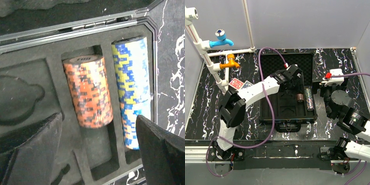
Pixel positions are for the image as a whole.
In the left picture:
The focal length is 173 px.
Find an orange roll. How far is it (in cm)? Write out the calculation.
Location: (88, 91)
Edges: (83, 55), (95, 128)
Size in pixels = sqrt((95 - 83)^2 + (128 - 55)^2) = 74 px
Physical size ≈ 7.4 cm
Distance from the camera = focal length * physical size / size in pixels = 173 * 7.4 / 74 = 17.3 cm
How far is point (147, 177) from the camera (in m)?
0.110
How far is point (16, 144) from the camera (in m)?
0.080
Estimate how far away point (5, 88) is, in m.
0.165
